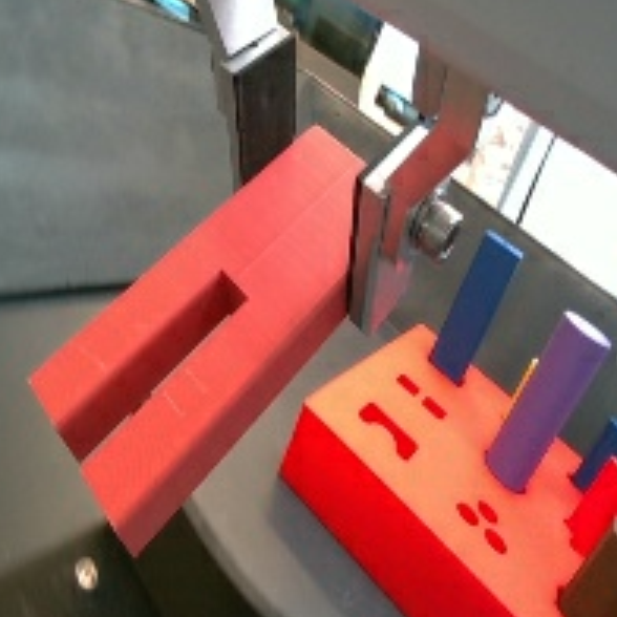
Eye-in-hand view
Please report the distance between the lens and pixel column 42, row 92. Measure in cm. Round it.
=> 39
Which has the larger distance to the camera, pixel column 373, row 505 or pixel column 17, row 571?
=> pixel column 373, row 505
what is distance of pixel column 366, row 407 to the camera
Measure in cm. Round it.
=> 36
